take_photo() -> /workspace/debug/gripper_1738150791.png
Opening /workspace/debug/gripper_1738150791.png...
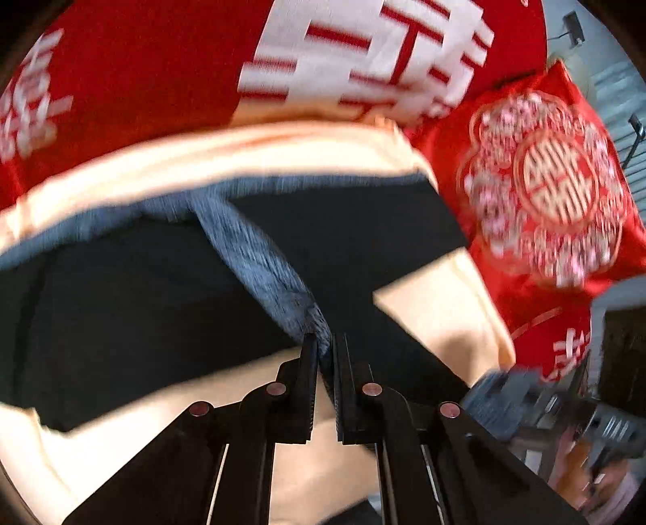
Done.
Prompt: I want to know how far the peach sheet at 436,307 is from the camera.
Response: roughly 30.1 centimetres

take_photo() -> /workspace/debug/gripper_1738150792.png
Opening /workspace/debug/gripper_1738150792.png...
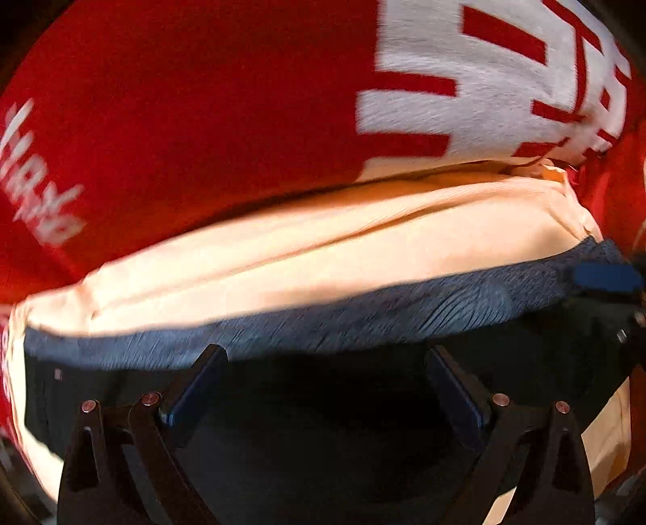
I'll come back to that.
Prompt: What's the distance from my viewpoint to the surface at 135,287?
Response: roughly 16.5 centimetres

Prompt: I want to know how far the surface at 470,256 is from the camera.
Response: roughly 14.9 centimetres

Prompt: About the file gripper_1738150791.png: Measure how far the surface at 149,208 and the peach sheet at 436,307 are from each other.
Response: roughly 34.9 centimetres

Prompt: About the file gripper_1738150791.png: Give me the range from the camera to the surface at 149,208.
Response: roughly 19.3 centimetres

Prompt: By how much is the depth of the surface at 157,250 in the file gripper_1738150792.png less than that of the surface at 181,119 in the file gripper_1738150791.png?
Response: 3.7 centimetres

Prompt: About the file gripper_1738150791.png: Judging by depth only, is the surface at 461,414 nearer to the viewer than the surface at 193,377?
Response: yes

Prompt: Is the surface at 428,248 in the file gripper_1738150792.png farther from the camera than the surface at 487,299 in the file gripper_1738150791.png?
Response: no

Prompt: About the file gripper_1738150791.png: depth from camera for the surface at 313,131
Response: roughly 28.7 centimetres

